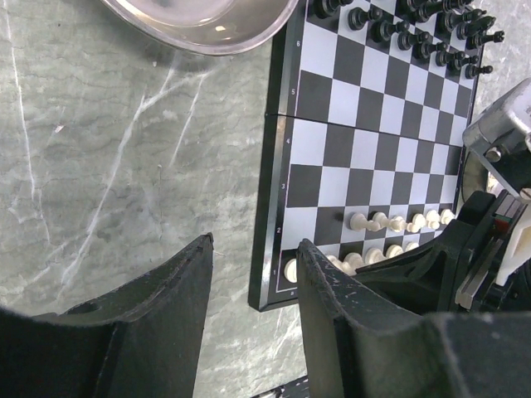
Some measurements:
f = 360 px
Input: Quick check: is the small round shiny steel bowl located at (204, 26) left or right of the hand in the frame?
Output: left
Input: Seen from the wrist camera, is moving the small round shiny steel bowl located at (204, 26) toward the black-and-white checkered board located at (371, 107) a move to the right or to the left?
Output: right
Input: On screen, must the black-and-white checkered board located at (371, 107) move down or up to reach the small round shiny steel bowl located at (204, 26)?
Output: up
